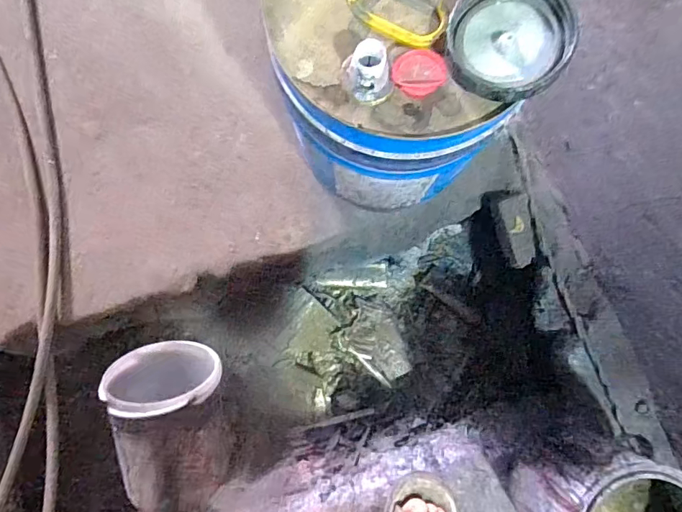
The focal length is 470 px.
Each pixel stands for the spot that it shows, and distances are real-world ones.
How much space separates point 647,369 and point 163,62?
883mm

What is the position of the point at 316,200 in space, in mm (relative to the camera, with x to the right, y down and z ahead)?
(-38, -86, 742)

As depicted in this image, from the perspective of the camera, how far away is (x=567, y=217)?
2.358 ft

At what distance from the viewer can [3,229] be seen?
754mm

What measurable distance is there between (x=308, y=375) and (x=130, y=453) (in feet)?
1.841

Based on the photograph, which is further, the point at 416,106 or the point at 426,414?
the point at 426,414

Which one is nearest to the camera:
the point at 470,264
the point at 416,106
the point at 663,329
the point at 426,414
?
the point at 416,106

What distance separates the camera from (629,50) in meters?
0.493

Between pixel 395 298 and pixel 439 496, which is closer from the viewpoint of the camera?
pixel 439 496

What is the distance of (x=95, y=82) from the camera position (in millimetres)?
774

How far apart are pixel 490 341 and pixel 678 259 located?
0.415 metres

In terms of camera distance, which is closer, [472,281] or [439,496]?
[439,496]

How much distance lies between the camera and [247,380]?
3.108 ft

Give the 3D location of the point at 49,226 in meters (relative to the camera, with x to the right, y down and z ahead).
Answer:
(-0.461, -0.047, 0.748)

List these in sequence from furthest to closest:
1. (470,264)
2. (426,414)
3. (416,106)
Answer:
(470,264) > (426,414) > (416,106)

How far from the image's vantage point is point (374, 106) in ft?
1.325

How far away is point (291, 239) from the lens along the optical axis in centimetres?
74.5

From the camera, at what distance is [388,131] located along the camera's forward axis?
405mm

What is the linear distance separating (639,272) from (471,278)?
0.384 metres

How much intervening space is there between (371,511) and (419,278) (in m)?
0.459

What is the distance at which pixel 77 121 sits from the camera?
76.5 cm

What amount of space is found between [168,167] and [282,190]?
0.191 metres

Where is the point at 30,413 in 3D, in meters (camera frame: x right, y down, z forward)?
(-0.475, 0.242, 0.723)
